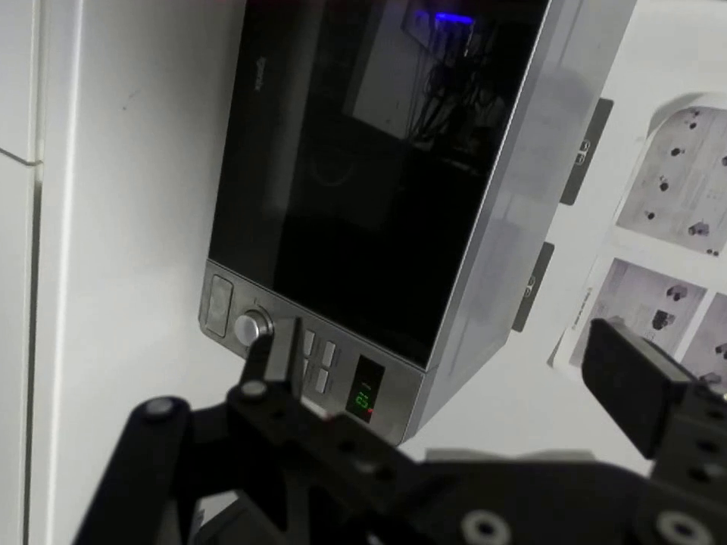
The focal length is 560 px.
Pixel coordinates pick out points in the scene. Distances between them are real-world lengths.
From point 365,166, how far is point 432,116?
6.1 centimetres

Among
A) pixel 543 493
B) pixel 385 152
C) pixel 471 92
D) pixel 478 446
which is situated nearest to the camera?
pixel 543 493

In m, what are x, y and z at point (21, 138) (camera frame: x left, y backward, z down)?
(0.233, -0.373, -0.091)

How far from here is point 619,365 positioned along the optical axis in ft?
0.490

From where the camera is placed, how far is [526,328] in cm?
77.3

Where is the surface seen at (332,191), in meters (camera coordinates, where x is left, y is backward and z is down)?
(0.023, -0.406, -0.060)

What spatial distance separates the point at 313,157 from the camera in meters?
0.410

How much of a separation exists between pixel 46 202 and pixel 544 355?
0.631 metres

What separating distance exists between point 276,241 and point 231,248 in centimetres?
5.2

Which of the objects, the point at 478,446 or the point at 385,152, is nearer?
the point at 385,152

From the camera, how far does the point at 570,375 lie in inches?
29.80

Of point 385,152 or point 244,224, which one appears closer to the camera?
point 385,152

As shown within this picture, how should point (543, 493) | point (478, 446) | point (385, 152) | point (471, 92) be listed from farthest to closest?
point (478, 446) > point (385, 152) > point (471, 92) > point (543, 493)

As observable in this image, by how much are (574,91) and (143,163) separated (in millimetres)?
329

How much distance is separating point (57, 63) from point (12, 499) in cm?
41.1

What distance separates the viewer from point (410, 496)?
8.2 cm

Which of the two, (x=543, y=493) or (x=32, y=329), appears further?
(x=32, y=329)

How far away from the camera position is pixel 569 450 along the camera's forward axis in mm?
783

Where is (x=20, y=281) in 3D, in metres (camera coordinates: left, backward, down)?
(0.262, -0.417, 0.007)

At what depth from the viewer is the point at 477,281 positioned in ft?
1.301

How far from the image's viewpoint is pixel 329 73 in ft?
1.278

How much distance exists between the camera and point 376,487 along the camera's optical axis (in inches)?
3.29

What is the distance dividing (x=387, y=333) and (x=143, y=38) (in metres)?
0.263
